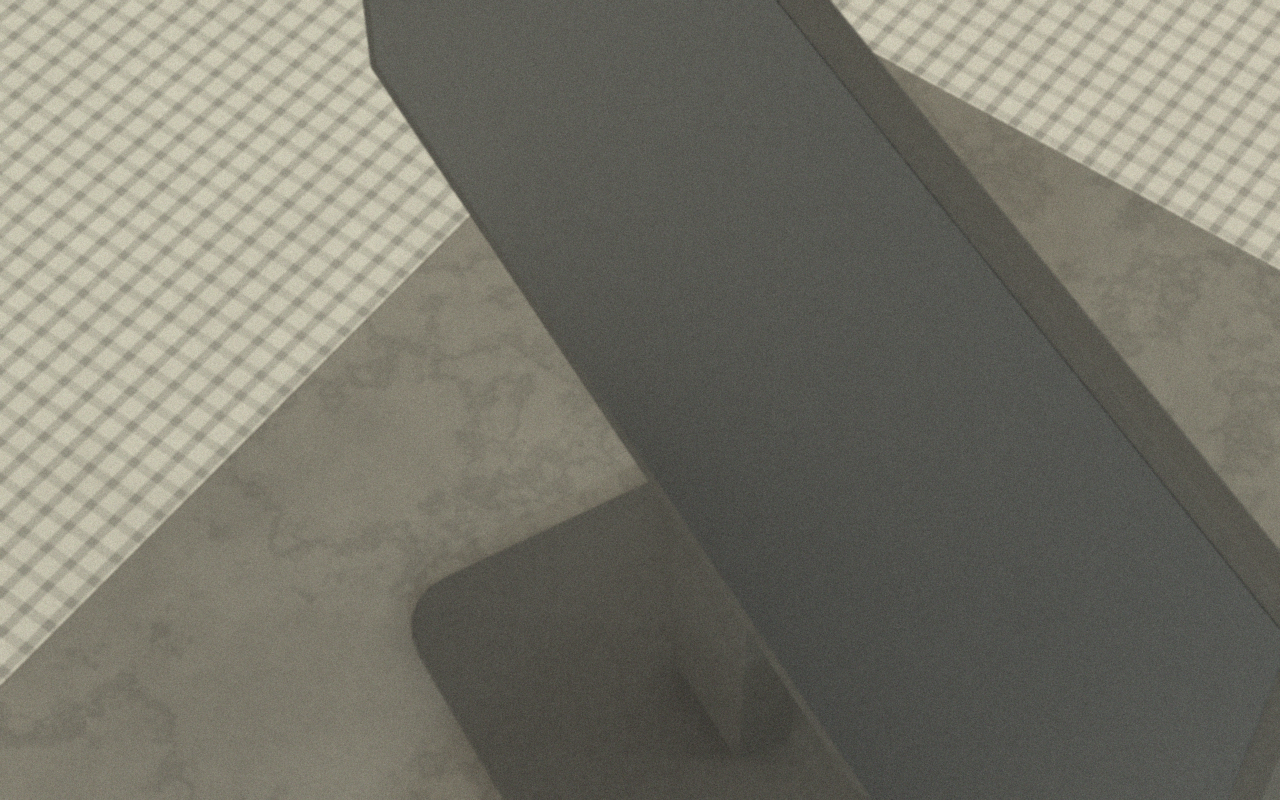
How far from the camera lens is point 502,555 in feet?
3.793

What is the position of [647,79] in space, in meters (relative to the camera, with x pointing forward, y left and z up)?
(0.830, -0.002, 0.099)

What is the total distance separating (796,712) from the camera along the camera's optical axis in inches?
43.80

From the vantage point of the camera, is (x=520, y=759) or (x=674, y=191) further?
(x=520, y=759)

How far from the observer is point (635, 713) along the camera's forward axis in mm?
1112

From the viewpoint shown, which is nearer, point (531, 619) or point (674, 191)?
point (674, 191)

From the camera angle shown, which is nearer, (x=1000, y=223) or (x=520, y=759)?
(x=1000, y=223)

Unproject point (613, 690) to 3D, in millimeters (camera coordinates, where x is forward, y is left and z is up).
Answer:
(1118, 11, -120)

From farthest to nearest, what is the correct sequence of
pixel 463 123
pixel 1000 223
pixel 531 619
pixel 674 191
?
pixel 531 619 > pixel 463 123 > pixel 674 191 > pixel 1000 223

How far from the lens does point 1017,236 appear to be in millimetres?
658

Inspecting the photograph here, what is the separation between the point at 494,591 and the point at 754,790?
5.63 inches

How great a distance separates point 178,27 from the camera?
2.193 meters

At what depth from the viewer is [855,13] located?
7.223ft

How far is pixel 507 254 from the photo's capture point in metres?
1.059

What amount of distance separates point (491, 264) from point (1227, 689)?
66.5cm

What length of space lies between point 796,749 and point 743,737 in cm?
2.9

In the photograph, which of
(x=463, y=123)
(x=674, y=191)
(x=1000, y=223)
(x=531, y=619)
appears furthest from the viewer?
(x=531, y=619)

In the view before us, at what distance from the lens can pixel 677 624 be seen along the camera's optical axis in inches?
43.22

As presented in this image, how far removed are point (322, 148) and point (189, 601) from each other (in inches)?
39.66

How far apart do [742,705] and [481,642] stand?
129 mm

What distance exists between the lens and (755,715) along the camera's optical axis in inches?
42.33

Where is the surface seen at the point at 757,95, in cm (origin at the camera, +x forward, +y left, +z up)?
(75.4, -3.3, 8.5)

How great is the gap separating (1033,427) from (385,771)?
1.630 feet
